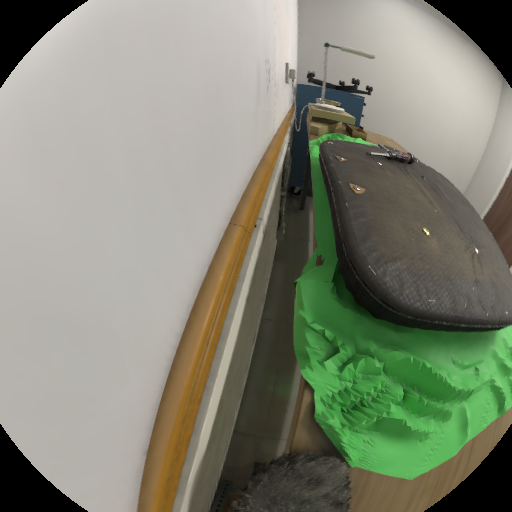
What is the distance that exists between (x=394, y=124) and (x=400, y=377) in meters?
2.330

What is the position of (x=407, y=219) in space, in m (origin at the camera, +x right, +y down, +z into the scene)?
(0.201, -0.048, 0.183)

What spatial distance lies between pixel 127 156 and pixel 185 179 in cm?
4.5

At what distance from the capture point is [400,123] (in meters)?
1.182

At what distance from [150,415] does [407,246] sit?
0.272 metres

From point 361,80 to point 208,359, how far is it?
2.275 metres

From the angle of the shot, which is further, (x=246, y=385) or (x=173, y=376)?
(x=246, y=385)

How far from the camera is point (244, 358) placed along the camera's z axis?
0.528 m

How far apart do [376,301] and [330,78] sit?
2.111 m

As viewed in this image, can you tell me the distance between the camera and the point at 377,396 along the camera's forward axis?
0.390 feet

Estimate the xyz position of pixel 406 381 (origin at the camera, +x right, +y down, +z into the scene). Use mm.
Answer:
(166, 138, 120)

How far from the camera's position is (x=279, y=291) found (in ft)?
3.329

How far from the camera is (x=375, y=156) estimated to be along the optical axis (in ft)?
1.063

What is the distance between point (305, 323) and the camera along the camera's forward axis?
0.166m

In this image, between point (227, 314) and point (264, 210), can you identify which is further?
point (264, 210)

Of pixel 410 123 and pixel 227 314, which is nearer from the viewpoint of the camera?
pixel 227 314

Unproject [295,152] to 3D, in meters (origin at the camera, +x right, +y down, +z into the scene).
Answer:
(0.298, -0.780, 1.218)

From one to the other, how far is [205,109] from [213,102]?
0.56 inches

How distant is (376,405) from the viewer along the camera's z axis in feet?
0.349

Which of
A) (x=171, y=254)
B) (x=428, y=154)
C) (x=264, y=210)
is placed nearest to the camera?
(x=171, y=254)

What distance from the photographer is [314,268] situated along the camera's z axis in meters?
0.220

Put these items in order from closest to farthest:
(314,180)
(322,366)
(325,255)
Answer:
(322,366), (325,255), (314,180)

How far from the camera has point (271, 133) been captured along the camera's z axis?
34.5cm
